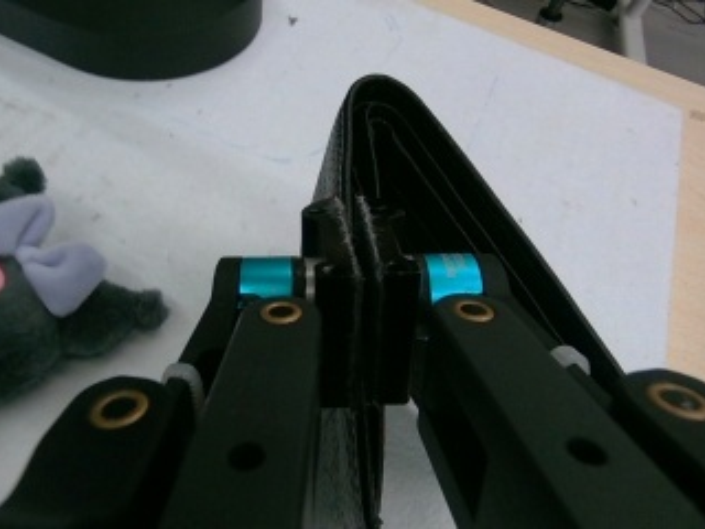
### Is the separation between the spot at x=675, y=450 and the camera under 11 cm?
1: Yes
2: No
1: Yes

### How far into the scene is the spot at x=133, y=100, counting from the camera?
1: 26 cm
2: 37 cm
1: 26 cm

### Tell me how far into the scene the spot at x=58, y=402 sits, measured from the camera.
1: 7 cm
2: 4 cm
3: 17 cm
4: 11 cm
3: 17 cm

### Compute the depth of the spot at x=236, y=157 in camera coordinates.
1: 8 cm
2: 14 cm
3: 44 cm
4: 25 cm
4: 25 cm

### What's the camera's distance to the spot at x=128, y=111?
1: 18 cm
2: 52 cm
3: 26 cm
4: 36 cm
3: 26 cm

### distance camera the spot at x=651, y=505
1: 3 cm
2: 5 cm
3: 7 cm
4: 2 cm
2: 5 cm

